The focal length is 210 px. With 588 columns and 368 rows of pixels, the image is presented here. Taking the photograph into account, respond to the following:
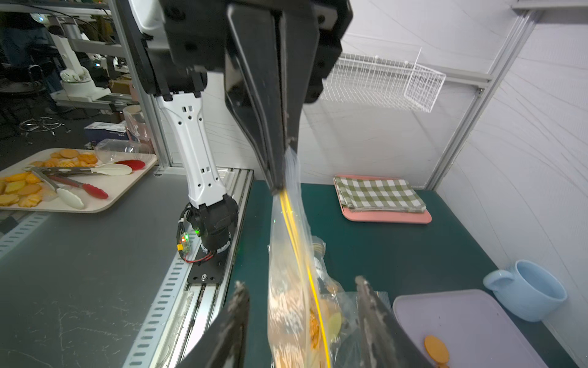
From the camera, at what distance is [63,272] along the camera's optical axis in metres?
0.423

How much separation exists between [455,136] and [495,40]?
0.285m

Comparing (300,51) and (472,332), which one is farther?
(472,332)

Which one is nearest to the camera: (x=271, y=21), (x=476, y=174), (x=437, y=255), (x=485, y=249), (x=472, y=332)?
(x=271, y=21)

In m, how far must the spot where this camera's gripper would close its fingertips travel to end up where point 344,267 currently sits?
0.471

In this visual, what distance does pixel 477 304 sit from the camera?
0.497 meters

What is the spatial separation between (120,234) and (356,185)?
2.366 feet

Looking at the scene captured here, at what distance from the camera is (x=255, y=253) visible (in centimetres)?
52.2

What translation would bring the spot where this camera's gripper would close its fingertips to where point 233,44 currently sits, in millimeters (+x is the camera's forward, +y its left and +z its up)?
(10, 35, 115)

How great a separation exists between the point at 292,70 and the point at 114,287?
547mm

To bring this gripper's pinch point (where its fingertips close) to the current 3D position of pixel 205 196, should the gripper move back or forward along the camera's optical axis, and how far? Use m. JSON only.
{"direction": "forward", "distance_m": 0.301}

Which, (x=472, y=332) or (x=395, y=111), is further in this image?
(x=395, y=111)

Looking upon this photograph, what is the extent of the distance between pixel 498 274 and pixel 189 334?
694 millimetres

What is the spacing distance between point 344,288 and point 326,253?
9.1 centimetres

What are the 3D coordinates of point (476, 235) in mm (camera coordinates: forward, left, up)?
(686, -582, -174)

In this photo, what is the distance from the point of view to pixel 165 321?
15.08 inches

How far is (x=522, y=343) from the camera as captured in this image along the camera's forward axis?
444 millimetres

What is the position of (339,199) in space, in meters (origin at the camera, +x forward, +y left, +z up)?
(0.706, -0.130, -0.064)

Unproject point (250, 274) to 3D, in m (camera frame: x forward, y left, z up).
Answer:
(0.479, 0.117, -0.204)

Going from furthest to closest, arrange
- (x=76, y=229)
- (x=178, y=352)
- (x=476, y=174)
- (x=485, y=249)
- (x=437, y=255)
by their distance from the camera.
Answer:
(x=476, y=174)
(x=485, y=249)
(x=437, y=255)
(x=76, y=229)
(x=178, y=352)

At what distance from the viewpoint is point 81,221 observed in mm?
518

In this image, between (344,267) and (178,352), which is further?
(344,267)

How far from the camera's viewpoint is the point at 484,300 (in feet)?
1.664

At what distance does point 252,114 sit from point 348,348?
432 mm

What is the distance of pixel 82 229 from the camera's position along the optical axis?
0.500 m

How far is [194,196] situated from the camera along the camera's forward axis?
39.8cm

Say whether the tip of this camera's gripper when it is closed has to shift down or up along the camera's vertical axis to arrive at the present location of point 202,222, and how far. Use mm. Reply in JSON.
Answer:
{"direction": "down", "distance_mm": 29}
